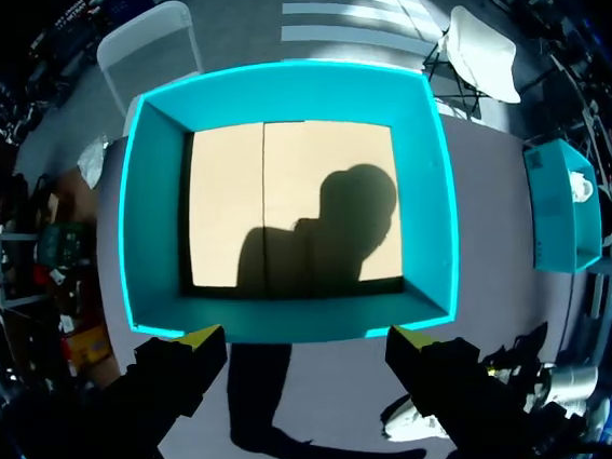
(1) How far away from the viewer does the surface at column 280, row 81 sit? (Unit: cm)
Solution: about 23.8 centimeters
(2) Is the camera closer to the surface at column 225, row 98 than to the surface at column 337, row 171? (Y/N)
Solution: Y
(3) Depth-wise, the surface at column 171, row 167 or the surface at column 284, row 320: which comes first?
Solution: the surface at column 284, row 320
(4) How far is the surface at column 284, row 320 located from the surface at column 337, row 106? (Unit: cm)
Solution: about 29.7 centimeters
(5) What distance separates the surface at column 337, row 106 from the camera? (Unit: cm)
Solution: about 29.9 centimeters
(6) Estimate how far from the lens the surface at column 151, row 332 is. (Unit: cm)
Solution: about 19.3 centimeters
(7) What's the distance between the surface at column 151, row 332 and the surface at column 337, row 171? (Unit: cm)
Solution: about 33.4 centimeters
